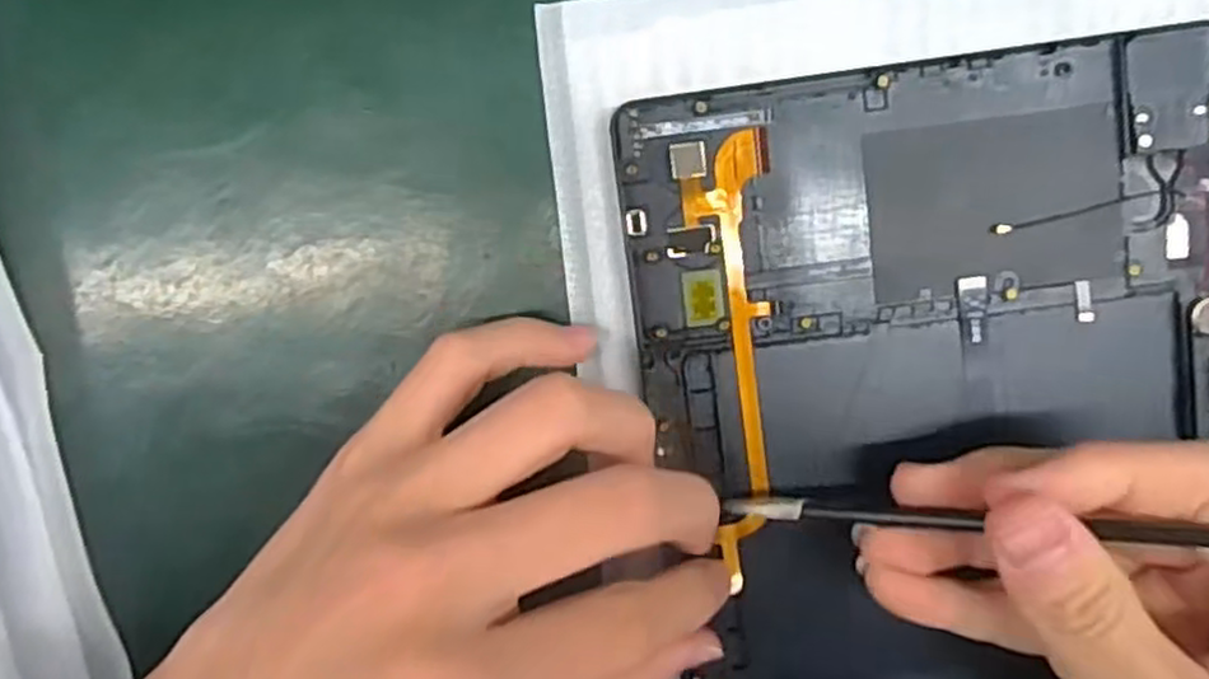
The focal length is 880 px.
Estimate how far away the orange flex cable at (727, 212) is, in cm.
23.9
